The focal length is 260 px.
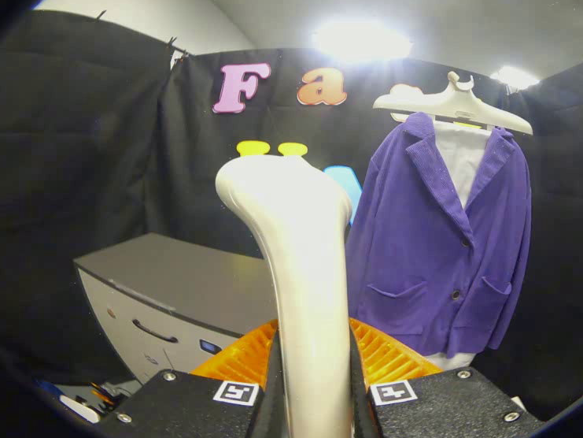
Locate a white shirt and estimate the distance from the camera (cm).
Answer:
[465, 157], 41.8 cm

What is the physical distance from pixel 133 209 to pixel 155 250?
0.564 meters

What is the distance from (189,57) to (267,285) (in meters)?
1.351

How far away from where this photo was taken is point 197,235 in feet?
3.673

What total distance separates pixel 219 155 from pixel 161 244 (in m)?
0.583

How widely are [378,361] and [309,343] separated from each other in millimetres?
32

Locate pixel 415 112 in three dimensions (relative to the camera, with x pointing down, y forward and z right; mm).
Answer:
(-260, 458, 260)

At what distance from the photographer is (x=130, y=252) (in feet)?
1.906

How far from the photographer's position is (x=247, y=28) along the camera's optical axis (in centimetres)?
208.3

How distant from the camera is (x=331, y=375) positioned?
9.0 centimetres

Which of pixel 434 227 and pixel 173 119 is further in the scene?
pixel 173 119

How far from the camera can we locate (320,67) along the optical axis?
100.7 centimetres

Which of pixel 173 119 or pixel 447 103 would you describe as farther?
pixel 173 119

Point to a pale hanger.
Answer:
(455, 105)

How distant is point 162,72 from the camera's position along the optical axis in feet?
3.298

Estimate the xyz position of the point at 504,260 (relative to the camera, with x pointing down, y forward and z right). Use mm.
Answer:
(103, 385, 428)

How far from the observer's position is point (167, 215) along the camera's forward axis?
3.657 feet

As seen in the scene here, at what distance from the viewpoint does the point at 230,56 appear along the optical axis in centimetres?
104.5
